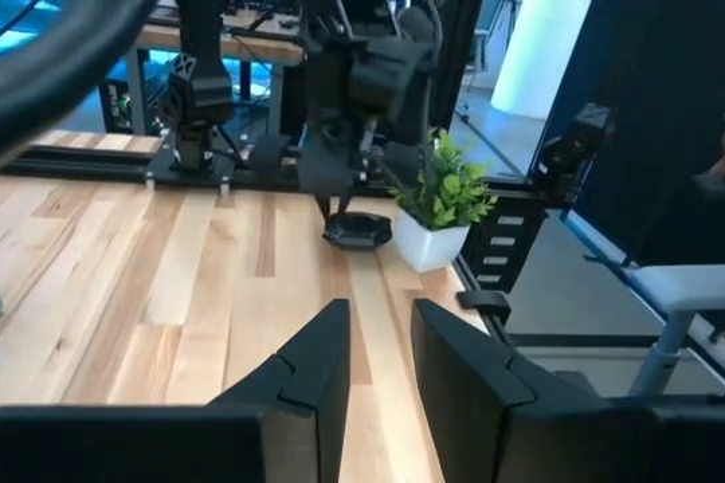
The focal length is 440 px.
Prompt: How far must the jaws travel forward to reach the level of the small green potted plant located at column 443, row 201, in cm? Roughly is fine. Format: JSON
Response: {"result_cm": 37}

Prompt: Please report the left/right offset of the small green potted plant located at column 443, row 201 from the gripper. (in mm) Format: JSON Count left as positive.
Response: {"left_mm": -98}

